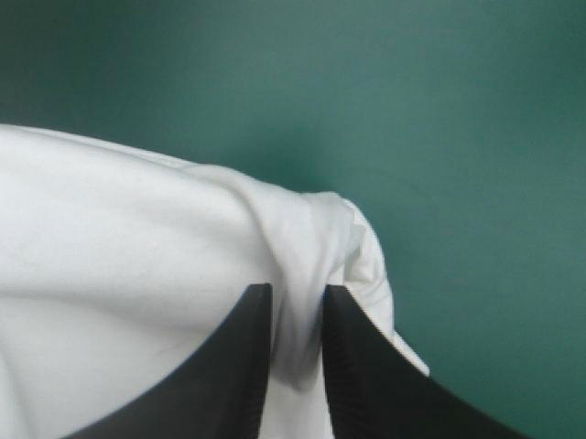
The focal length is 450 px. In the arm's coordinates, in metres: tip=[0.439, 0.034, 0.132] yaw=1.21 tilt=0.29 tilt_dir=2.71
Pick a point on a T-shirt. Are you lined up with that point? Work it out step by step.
T-shirt: pixel (138, 248)
Going straight down, the gripper lands at: (297, 317)
Error right in the image ≈ -0.050 m
Error up in the image ≈ 0.013 m
Image right, in the arm's axes = (cos(yaw), sin(yaw)) = (cos(1.21), sin(1.21)) = (0.353, 0.936)
Image up, in the arm's axes = (-sin(yaw), cos(yaw)) = (-0.936, 0.353)
Move = error right * image right + error up * image up = -0.050 * (0.353, 0.936) + 0.013 * (-0.936, 0.353) = (-0.030, -0.042) m
New position = tip + move = (0.439, 0.034) + (-0.030, -0.042) = (0.409, -0.008) m
Length of the move = sqrt((-0.030)^2 + (-0.042)^2) = 0.052 m
Lined up (within 0.02 m)? 0.052 >= 0.02, so no
